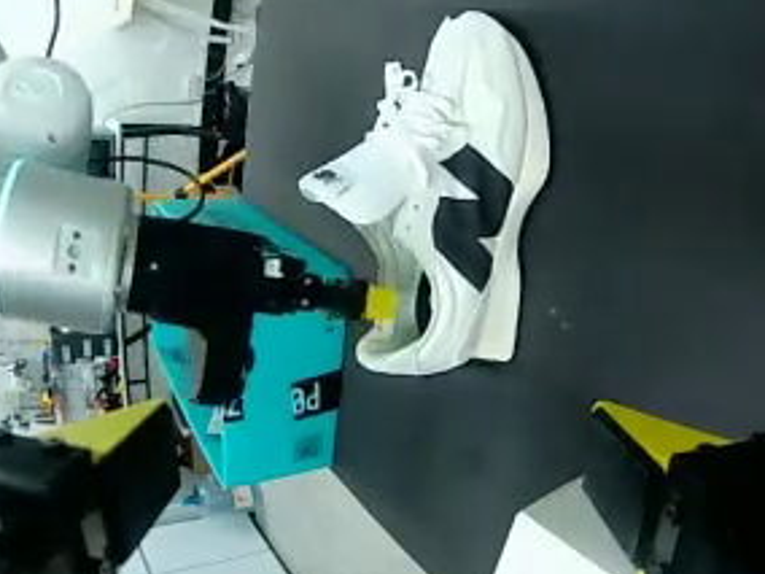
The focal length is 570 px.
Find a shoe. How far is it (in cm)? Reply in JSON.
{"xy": [443, 187], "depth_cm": 39.9}
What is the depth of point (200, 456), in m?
3.233
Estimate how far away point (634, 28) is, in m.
0.347
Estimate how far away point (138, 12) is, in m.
2.999
